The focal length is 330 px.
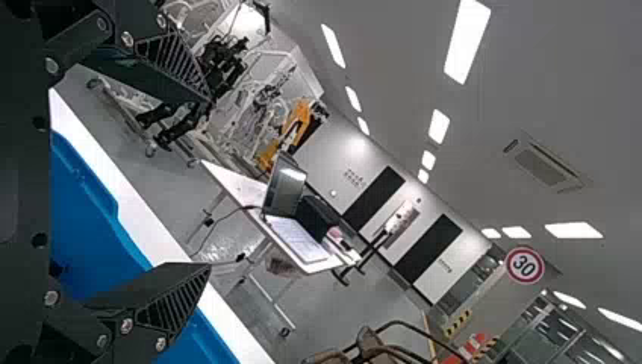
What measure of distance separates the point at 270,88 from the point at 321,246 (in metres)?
3.294

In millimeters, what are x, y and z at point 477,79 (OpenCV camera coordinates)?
(1585, -1054, 3423)

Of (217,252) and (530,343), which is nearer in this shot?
(217,252)

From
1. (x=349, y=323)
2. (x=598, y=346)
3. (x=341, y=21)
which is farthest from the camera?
(x=598, y=346)

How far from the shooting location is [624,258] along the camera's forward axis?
415.1cm

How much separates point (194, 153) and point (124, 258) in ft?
12.701

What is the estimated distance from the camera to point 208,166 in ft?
4.134

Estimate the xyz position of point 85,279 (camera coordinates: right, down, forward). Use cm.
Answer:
(-21.1, 8.7, 28.5)

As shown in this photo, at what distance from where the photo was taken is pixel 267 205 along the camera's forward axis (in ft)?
3.921

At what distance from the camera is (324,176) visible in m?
8.223

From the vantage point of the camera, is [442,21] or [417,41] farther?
[417,41]

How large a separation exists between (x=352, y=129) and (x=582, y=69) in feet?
19.893

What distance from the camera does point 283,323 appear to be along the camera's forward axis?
2251mm

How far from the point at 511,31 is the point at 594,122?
103.2cm

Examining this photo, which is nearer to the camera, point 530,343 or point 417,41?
point 417,41

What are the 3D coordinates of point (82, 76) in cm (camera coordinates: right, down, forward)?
(-239.9, -102.2, 320.9)

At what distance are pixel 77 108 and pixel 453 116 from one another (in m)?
4.183

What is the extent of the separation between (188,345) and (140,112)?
3707 millimetres

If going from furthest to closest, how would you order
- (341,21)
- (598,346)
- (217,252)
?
(598,346) > (341,21) > (217,252)

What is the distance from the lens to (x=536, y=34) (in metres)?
2.415

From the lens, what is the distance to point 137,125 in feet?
10.078

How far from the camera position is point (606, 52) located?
2134mm

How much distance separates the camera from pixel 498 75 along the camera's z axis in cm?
311.5
